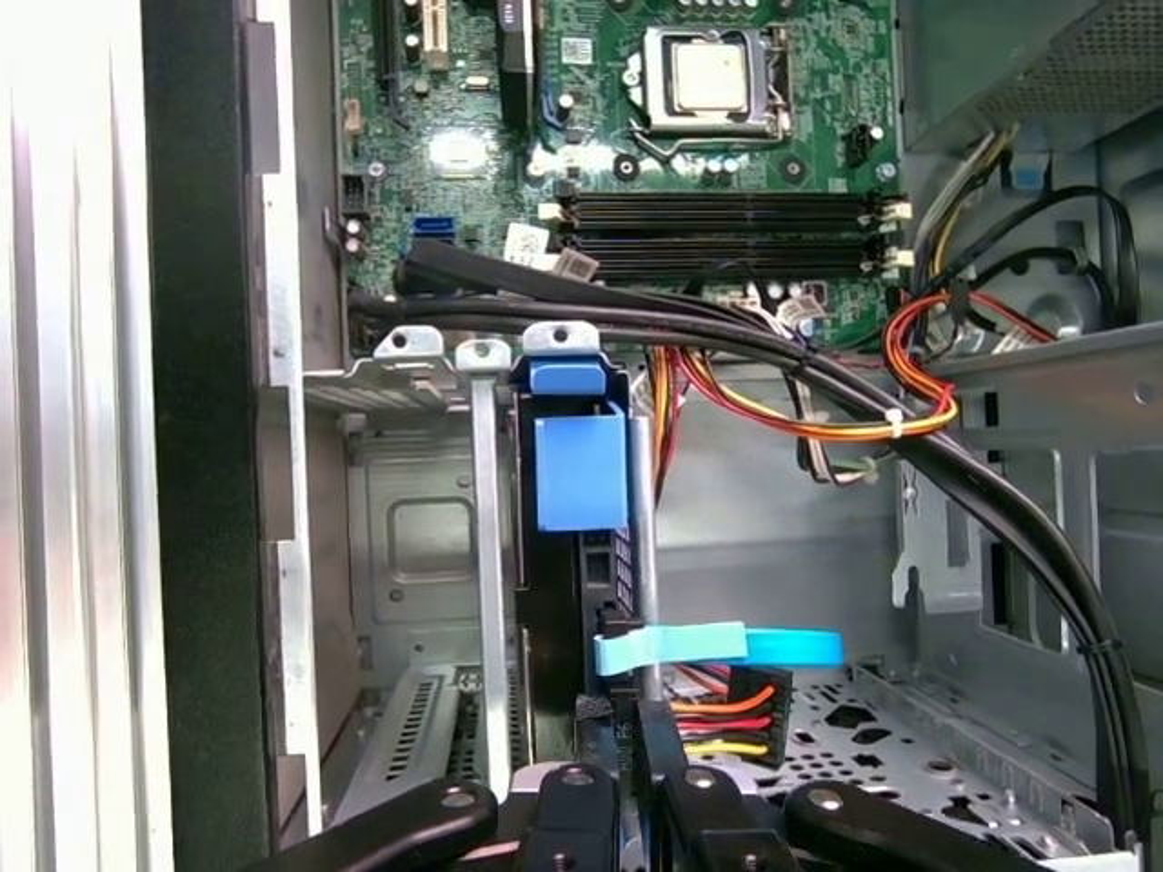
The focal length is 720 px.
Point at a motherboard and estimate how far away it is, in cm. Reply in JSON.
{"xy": [700, 146], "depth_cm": 31.5}
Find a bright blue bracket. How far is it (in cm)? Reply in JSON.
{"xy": [729, 644], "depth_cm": 16.2}
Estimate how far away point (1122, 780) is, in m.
0.197
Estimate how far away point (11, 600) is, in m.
0.302
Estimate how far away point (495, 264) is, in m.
0.241
